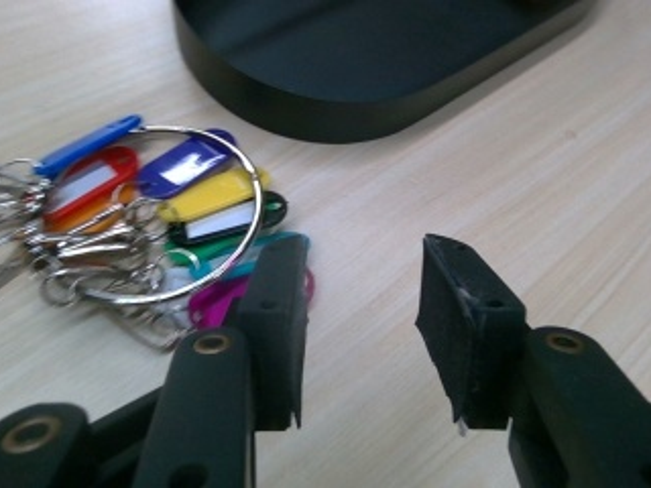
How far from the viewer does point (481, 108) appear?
233 millimetres

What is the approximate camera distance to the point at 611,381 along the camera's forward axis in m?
0.062

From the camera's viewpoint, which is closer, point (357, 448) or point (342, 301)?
point (357, 448)

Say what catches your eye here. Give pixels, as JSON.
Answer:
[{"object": "large metal ring", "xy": [149, 218]}]

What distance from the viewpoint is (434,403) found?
167mm

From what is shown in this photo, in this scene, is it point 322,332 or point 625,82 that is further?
point 625,82

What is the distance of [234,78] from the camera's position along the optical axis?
0.605 feet

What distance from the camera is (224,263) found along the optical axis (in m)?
0.155

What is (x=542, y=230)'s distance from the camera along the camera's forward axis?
0.207 meters

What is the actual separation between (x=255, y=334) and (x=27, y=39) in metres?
0.215

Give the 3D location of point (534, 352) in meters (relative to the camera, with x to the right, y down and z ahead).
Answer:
(0.032, 0.017, 0.069)

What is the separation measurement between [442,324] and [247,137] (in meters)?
0.144

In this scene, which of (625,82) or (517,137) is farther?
(625,82)

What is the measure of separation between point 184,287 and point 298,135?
9.2 cm

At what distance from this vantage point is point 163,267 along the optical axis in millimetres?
162

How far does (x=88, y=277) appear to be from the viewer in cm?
15.2

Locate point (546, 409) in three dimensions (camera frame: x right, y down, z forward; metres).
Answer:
(0.031, 0.024, 0.062)

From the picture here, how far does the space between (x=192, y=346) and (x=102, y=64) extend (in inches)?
7.47
